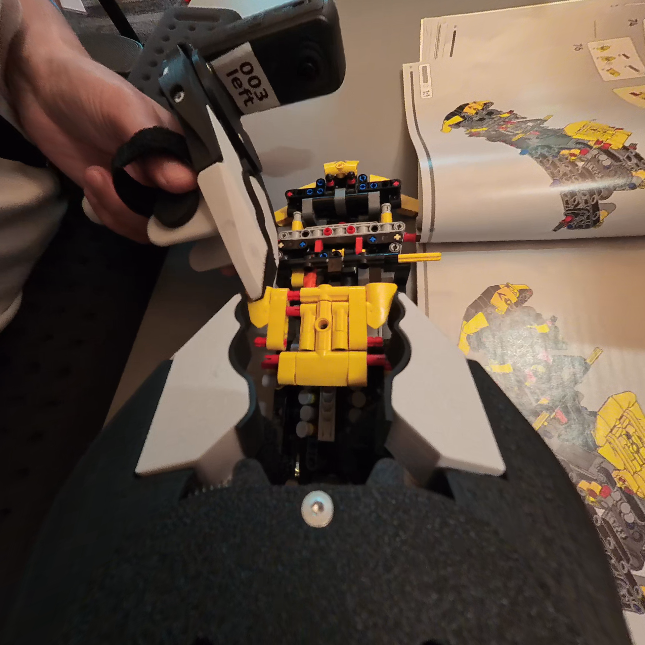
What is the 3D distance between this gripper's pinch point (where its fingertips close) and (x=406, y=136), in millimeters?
190

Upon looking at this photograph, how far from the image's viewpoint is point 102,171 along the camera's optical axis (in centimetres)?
16.0

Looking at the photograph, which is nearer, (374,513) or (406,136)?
(374,513)

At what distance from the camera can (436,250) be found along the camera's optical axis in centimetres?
19.6

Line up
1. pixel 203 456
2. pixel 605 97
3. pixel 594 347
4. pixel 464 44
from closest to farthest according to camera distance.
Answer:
pixel 203 456 → pixel 594 347 → pixel 605 97 → pixel 464 44

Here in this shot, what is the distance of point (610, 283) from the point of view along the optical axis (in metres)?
0.171

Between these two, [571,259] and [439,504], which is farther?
[571,259]

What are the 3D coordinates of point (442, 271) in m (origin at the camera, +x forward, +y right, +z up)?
(0.191, 0.085, 0.036)

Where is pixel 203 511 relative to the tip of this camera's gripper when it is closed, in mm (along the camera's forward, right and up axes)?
(-103, -21, -50)

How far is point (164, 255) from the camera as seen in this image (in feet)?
0.777

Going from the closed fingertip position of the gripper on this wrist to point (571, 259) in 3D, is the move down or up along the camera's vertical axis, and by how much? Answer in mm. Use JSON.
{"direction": "up", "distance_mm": 26}

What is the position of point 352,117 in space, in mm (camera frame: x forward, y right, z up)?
(258, 29, 196)

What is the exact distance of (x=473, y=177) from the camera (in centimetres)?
16.5

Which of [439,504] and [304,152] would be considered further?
[304,152]

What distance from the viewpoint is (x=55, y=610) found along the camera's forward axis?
0.041m

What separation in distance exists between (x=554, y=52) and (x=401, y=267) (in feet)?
0.898

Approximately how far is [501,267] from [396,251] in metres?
0.078

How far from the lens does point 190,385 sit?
80 mm

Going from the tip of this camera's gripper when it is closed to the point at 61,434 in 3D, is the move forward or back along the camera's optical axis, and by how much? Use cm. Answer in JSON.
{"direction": "forward", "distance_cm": 2.8}

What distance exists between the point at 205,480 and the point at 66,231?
0.268 m

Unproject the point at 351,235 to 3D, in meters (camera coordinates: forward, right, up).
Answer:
(0.171, 0.018, 0.055)

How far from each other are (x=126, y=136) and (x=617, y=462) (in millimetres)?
317

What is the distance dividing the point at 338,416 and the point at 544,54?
1.182 feet

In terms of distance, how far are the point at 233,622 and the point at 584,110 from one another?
1.095ft

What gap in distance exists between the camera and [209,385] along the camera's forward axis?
8.0 centimetres

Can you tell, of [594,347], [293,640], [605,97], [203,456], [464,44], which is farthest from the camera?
[464,44]

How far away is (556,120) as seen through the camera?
0.195 metres
